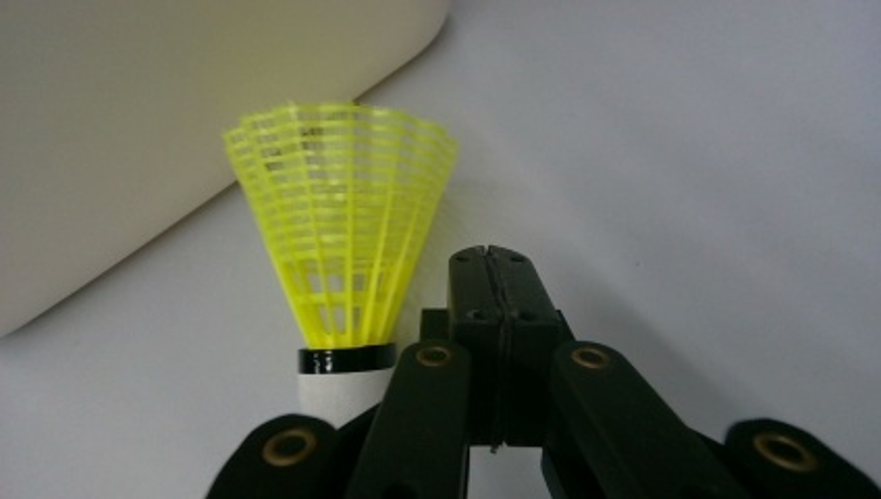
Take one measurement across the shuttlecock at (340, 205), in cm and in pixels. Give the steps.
True span ≈ 6.6 cm
Edge pixels: (340, 104), (340, 371)
Span in the image = 371 - 104 = 267 px
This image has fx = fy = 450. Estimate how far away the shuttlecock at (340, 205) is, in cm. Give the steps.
Distance = focal length · true span / span in the image = 450 · 6.6 / 267 = 11.1 cm
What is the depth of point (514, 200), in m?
0.151
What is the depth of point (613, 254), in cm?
13.6
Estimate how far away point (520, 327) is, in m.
0.076
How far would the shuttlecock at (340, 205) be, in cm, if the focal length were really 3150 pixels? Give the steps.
Distance = focal length · true span / span in the image = 3150 · 6.6 / 267 = 77.9 cm
